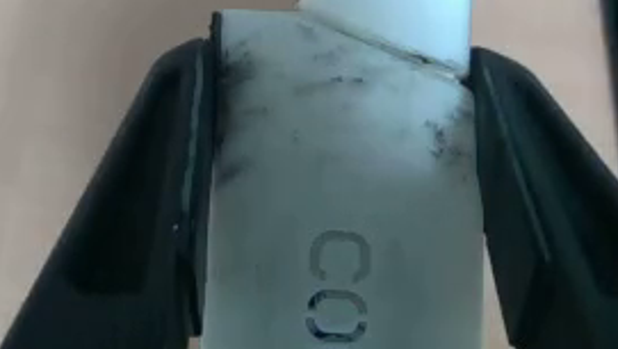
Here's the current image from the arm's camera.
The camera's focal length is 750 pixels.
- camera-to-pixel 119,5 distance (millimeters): 280
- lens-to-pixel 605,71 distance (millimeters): 282
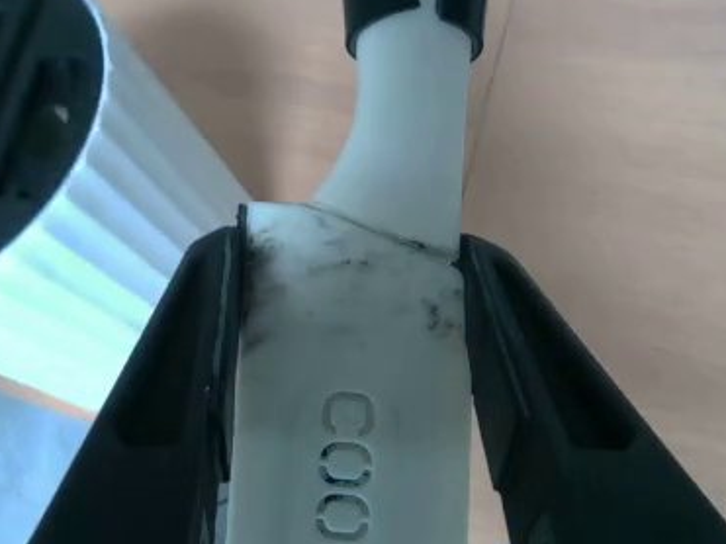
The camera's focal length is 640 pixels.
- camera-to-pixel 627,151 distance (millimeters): 411
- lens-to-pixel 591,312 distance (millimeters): 378
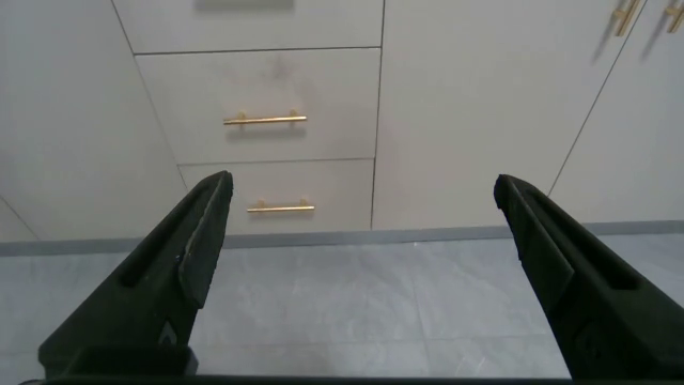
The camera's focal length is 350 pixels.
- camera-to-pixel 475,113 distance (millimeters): 667
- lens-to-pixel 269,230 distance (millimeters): 888
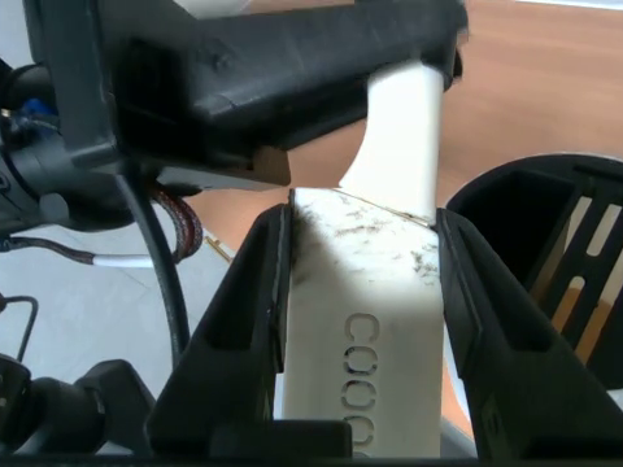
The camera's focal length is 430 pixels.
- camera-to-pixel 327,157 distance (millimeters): 656
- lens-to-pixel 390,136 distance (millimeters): 135
